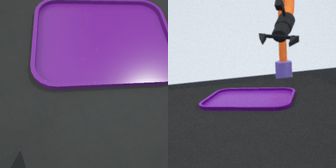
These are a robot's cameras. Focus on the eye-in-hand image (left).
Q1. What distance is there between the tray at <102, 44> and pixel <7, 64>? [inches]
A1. 6.8 in.

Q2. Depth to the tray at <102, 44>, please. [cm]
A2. 35.8 cm.

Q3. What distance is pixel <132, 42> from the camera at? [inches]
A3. 14.3 in.

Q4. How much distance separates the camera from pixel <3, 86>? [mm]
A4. 310 mm.

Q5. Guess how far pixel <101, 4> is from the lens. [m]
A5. 0.414 m.

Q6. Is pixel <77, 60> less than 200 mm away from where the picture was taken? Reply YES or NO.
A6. NO.

